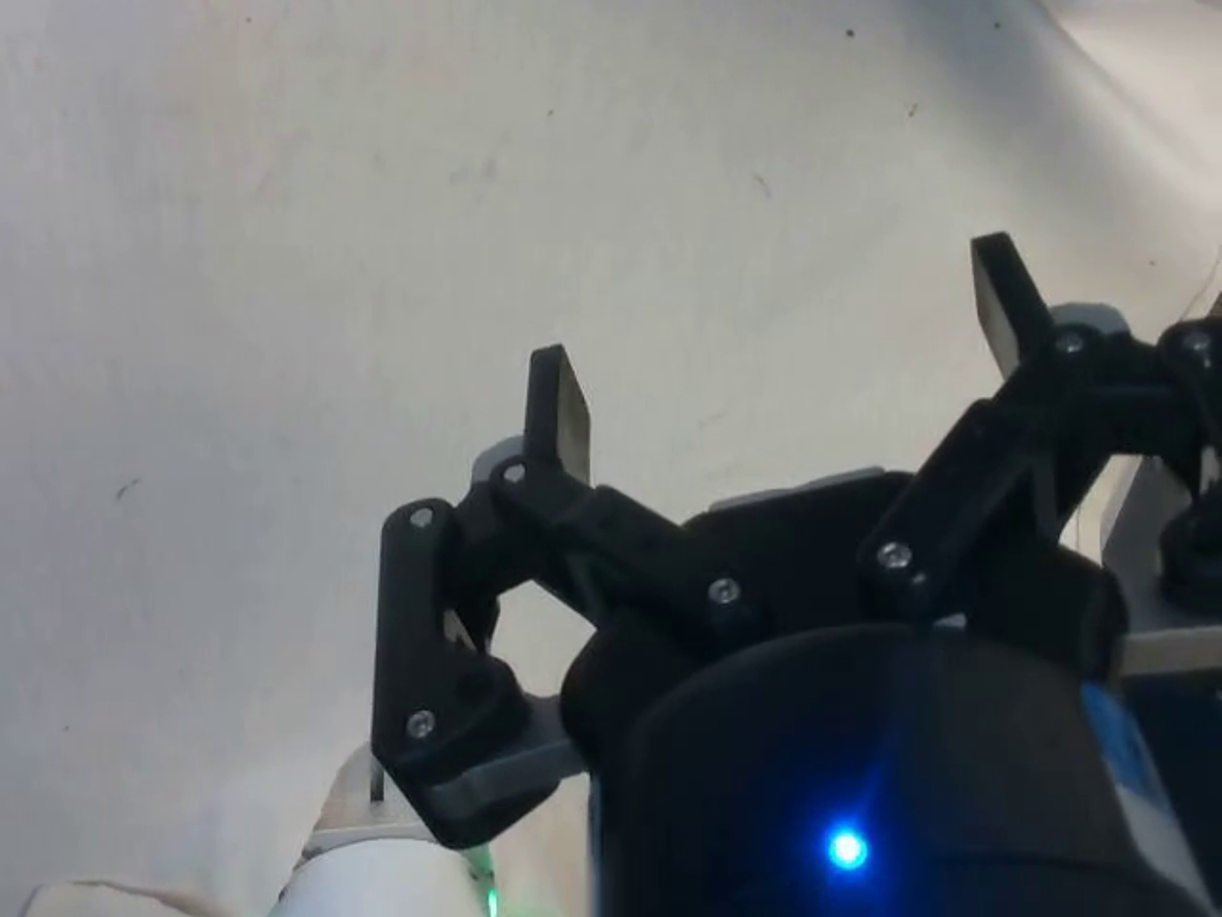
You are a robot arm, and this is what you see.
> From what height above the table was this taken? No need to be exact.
Approximately 20 in.
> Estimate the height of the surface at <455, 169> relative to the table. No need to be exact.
Approximately 0 in.
